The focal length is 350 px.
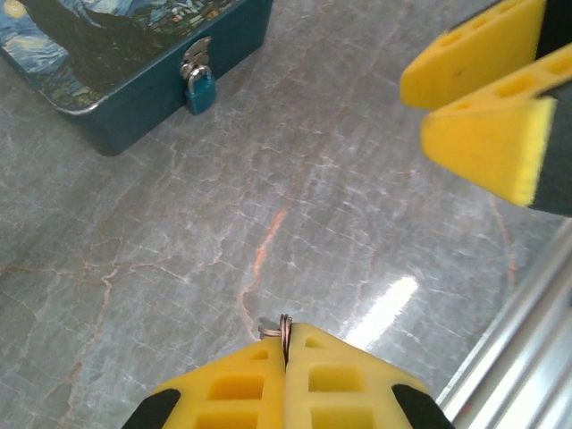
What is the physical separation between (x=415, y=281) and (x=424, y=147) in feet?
0.62

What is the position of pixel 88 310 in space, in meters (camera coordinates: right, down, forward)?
(-0.130, 0.064, 0.235)

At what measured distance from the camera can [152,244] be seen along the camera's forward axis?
25.1 centimetres

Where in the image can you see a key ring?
(282, 326)

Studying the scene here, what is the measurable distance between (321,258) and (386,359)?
94mm

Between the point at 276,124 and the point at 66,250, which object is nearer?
the point at 66,250

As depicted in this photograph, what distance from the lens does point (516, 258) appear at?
1.030 ft

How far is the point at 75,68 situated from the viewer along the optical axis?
189mm

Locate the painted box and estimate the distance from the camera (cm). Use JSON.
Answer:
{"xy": [134, 107], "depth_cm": 22.0}

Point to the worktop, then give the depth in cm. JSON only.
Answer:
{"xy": [295, 223], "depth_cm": 27.7}

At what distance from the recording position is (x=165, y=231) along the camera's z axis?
255 mm

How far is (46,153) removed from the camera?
0.25 metres

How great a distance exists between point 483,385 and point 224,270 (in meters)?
0.23

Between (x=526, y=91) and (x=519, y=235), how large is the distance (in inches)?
10.67

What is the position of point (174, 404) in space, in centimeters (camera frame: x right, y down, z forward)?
(-1.8, 3.2, 5.9)

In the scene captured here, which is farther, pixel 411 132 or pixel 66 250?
pixel 411 132

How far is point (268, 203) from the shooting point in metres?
0.28

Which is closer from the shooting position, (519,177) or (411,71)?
(519,177)

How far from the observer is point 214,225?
26.3 centimetres

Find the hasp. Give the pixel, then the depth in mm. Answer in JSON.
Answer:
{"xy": [195, 55], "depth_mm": 222}

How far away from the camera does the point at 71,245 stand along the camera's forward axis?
0.788 ft
